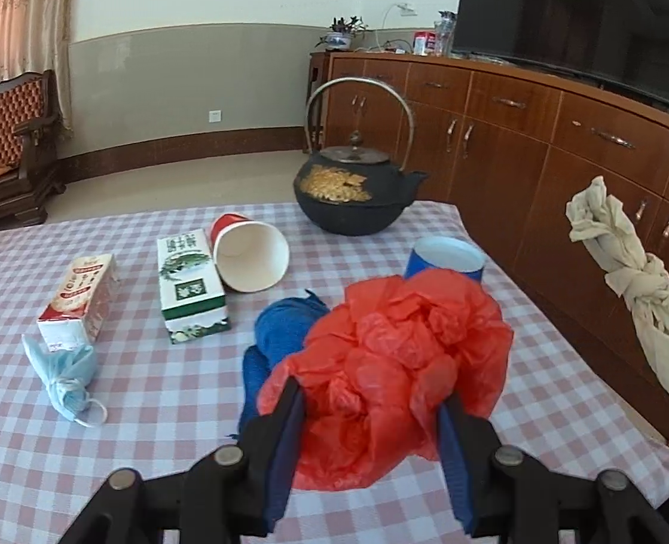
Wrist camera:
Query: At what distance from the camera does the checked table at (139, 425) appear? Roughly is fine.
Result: I'd estimate 21 centimetres.
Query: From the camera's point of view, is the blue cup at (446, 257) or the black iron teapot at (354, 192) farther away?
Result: Probably the black iron teapot.
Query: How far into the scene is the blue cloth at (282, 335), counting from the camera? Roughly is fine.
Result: 22 centimetres or so.
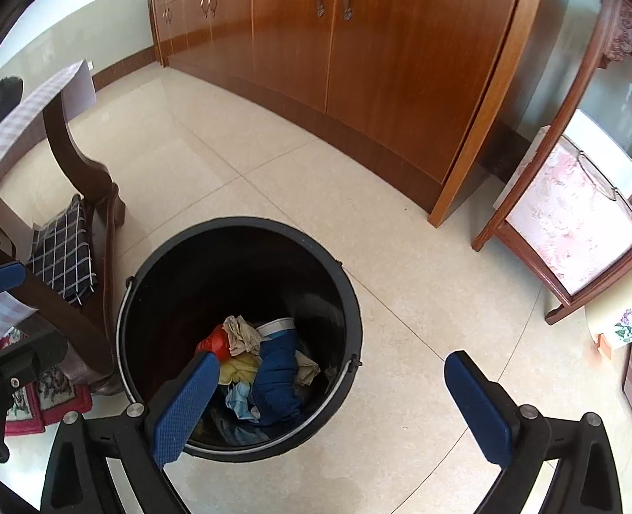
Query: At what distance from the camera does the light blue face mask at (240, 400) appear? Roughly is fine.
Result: I'd estimate 34 centimetres.
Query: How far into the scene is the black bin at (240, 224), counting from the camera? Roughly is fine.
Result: 28 centimetres or so.
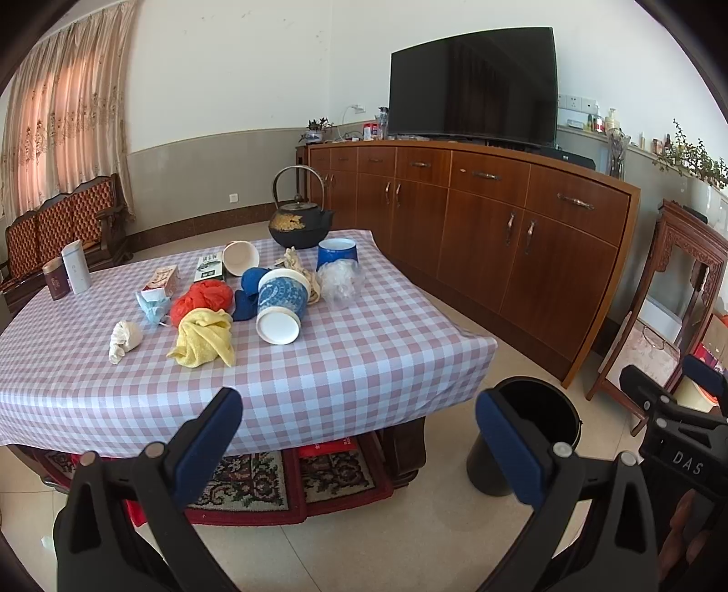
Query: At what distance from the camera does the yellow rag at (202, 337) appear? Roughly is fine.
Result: I'd estimate 28 centimetres.
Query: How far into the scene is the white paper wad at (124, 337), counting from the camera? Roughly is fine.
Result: 28 centimetres or so.
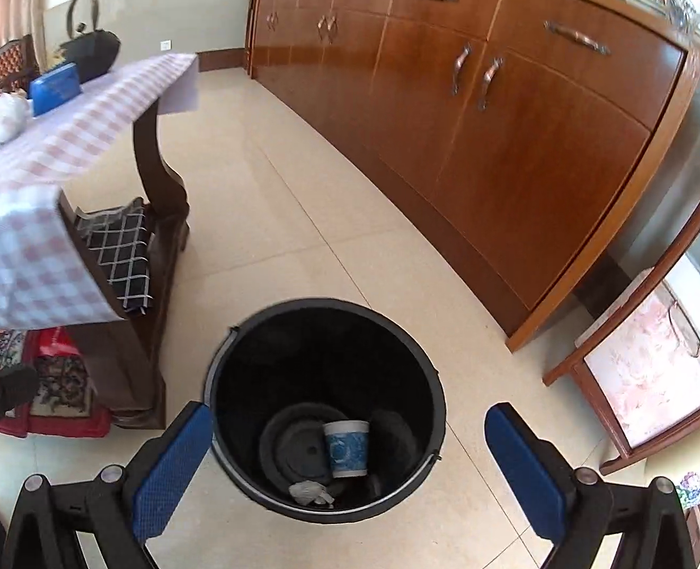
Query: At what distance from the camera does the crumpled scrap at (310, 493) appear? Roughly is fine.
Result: I'd estimate 39 centimetres.
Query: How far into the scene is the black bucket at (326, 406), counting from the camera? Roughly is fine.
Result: 51 centimetres or so.
